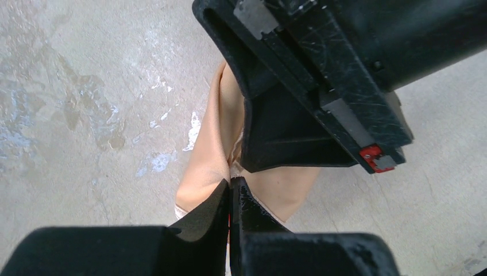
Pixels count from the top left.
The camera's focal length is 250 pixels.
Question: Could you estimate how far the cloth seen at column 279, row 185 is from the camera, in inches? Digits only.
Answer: 7.0

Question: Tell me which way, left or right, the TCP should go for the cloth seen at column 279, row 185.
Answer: right

